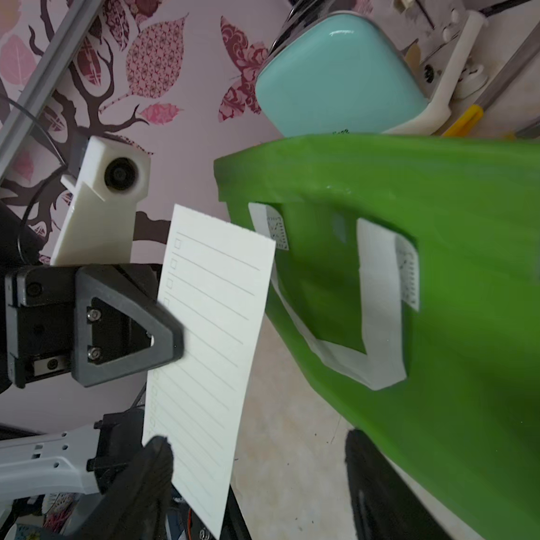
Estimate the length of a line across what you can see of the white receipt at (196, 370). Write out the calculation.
Actual span ≈ 13.6 cm
Edges: (174, 486), (226, 222)
Span in pixels = √((226 − 174)² + (486 − 222)²) = 269 px
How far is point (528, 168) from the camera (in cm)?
7.7
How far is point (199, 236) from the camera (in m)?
0.154
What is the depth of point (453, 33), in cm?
39.8
